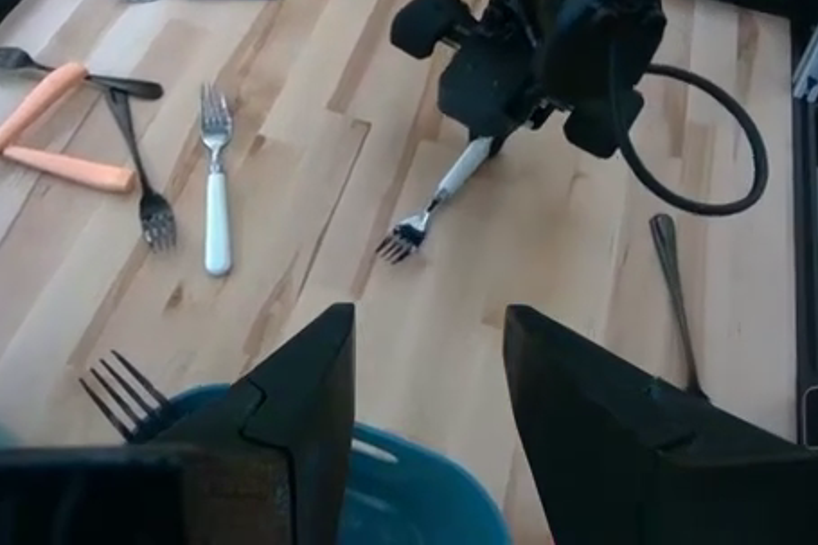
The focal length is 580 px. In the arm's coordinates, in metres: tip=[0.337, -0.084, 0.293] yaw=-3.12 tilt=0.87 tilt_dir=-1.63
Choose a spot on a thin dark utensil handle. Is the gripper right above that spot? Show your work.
Thin dark utensil handle: pixel (664, 231)
Spot straight below the gripper: (353, 489)
Offset right in the picture ≈ 0.246 m
Offset up in the picture ≈ 0.190 m
Picture right, in the arm's axes = (cos(yaw), sin(yaw)) = (cos(-3.12), sin(-3.12)) = (-1.000, -0.022)
Picture up, in the arm's axes = (-sin(yaw), cos(yaw)) = (0.022, -1.000)
Move = offset right * picture right + offset up * picture up = 0.246 * (-1.000, -0.022) + 0.190 * (0.022, -1.000) = (-0.242, -0.195) m
Goal = tip + move = (0.337, -0.084) + (-0.242, -0.195) = (0.095, -0.279) m
Length of the move = sqrt((-0.242)^2 + (-0.195)^2) = 0.311 m
Lined up (within 0.02 m)? 0.311 >= 0.02, so no
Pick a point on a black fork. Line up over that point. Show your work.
Black fork: pixel (148, 419)
Spot straight below the gripper: (353, 489)
Offset right in the picture ≈ -0.101 m
Offset up in the picture ≈ 0.018 m
Picture right, in the arm's axes = (cos(yaw), sin(yaw)) = (cos(-3.12), sin(-3.12)) = (-1.000, -0.022)
Picture up, in the arm's axes = (-sin(yaw), cos(yaw)) = (0.022, -1.000)
Move = offset right * picture right + offset up * picture up = -0.101 * (-1.000, -0.022) + 0.018 * (0.022, -1.000) = (0.101, -0.016) m
Goal = tip + move = (0.337, -0.084) + (0.101, -0.016) = (0.438, -0.100) m
Length of the move = sqrt(0.101^2 + (-0.016)^2) = 0.102 m
Lined up to begin with (within 0.02 m)? 0.102 >= 0.02, so no
